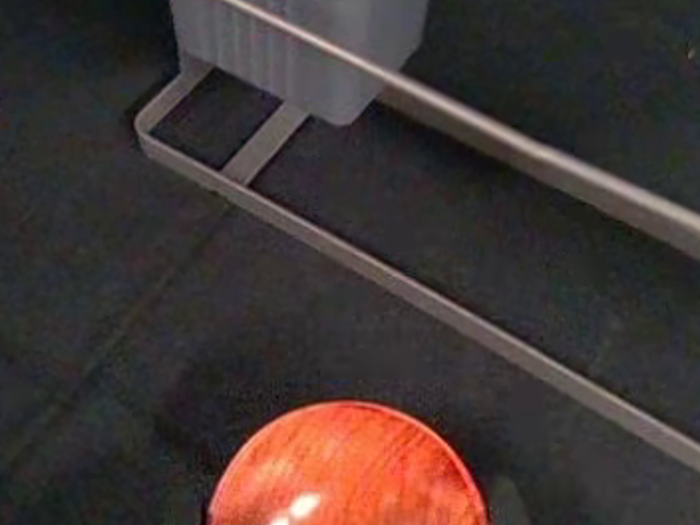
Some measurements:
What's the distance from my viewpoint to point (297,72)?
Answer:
It's about 0.195 m away.
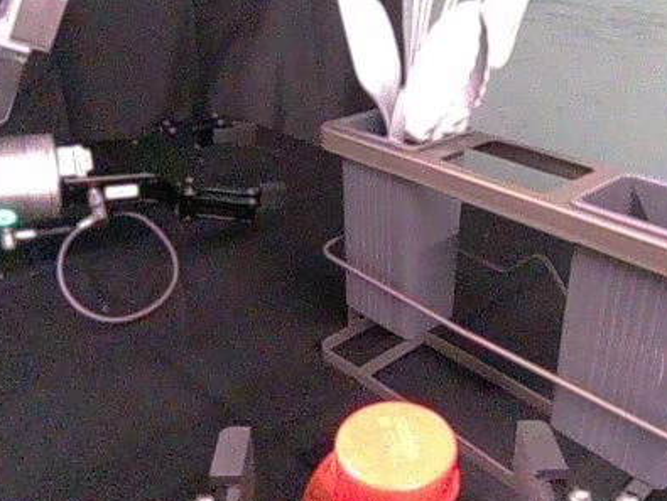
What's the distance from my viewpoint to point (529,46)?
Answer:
It's about 0.883 m away.
